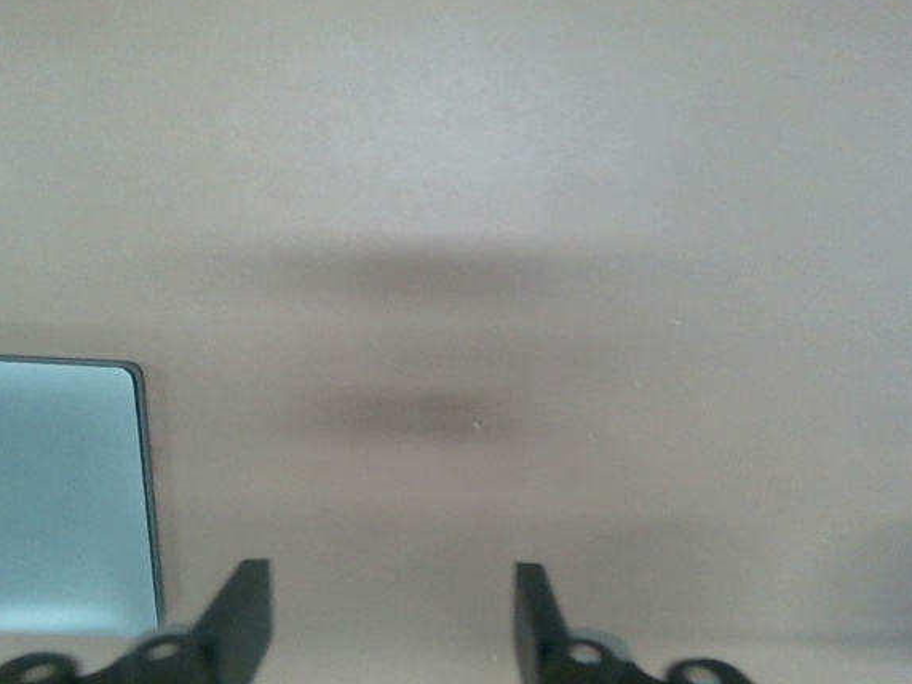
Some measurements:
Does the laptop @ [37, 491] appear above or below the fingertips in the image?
Above
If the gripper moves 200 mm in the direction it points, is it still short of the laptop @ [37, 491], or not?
Yes
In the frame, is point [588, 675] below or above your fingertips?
Below
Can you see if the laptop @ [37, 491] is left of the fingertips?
Yes
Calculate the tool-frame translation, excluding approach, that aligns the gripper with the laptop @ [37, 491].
Left 267 mm and down 58 mm
